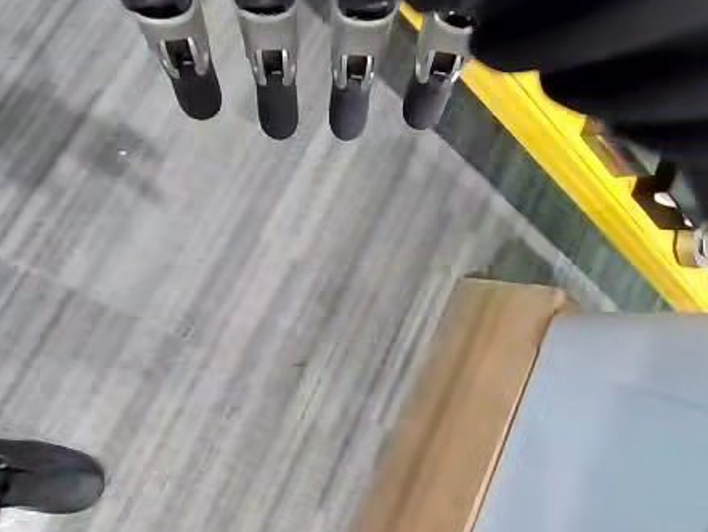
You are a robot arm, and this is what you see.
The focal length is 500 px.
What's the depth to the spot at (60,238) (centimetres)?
56.1 cm
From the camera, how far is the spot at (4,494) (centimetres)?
49.4 cm
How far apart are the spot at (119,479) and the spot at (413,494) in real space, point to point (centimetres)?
40.7 cm
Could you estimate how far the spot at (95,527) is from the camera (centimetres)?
58.7 cm
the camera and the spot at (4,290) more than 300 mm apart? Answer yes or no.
yes
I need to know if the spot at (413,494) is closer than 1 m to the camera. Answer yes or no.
yes
